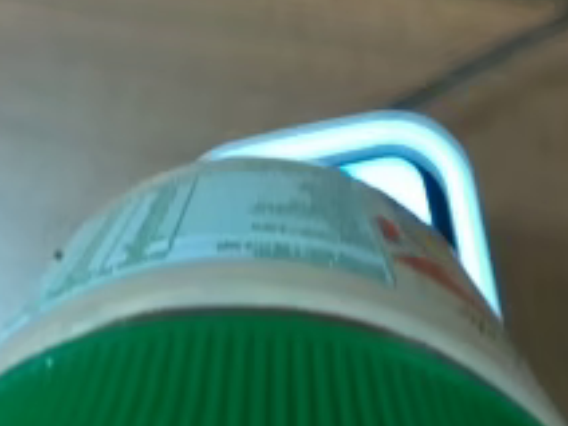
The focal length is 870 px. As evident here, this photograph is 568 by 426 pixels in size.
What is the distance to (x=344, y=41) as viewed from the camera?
0.358m

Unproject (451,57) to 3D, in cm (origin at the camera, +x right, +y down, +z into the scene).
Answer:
(6.6, -6.1, 34.8)

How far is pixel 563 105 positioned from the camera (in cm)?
33.3

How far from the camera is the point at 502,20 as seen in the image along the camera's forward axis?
0.350 meters

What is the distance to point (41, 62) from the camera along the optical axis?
0.380m

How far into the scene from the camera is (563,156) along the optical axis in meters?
0.326

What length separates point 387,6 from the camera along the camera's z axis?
360 millimetres

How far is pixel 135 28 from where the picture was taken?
378 mm

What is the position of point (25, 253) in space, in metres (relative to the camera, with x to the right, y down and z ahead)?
(-0.105, 0.016, 0.349)

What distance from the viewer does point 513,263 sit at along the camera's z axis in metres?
0.316

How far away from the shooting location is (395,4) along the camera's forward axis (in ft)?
1.181

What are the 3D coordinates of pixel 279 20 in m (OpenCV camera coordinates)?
(-0.002, -0.081, 0.367)

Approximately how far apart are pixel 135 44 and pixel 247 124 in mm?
66
